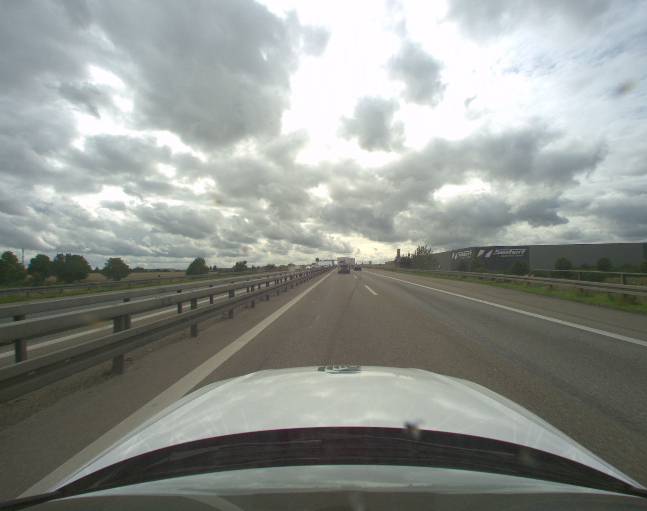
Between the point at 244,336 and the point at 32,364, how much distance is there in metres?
3.21

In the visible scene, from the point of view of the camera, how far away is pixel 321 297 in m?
12.5

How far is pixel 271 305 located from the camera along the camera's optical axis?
10.1 m

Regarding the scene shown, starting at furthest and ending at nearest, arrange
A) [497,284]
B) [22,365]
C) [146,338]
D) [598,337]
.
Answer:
[497,284] > [598,337] > [22,365] > [146,338]

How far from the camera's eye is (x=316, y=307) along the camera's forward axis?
9.34m

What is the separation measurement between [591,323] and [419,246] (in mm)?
55974

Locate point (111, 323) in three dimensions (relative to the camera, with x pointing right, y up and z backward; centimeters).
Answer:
(-298, -96, -391)

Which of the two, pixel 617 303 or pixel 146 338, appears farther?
pixel 617 303

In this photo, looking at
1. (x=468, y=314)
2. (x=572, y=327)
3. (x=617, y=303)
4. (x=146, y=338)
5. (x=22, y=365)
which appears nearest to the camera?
(x=146, y=338)

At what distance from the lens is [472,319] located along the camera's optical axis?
6.83 metres

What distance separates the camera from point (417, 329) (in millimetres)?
5941

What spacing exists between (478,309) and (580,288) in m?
6.39

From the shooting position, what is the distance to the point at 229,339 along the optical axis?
5585mm

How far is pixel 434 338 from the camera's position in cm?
515

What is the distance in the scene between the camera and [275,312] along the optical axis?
28.2ft

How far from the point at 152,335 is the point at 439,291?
13.0m

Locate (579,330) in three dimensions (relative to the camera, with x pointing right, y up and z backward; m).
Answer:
(5.62, -1.62, -5.55)

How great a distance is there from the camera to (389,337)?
17.6ft

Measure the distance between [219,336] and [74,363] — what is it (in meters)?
2.90

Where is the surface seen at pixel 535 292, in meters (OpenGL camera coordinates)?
(10.70, -1.84, -12.96)

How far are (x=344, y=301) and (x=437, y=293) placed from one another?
518 centimetres

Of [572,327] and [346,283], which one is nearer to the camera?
[572,327]

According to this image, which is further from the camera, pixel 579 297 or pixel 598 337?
pixel 579 297
